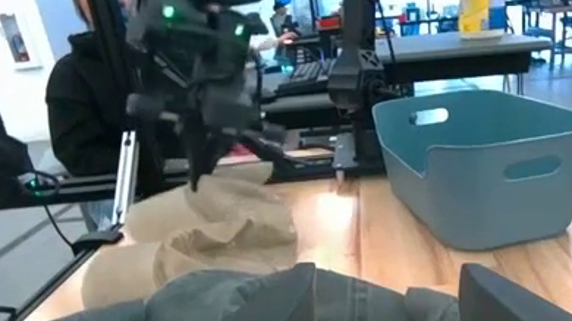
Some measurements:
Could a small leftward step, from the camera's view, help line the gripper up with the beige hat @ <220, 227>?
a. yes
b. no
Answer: a
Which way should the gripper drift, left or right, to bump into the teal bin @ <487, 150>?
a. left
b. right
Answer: b
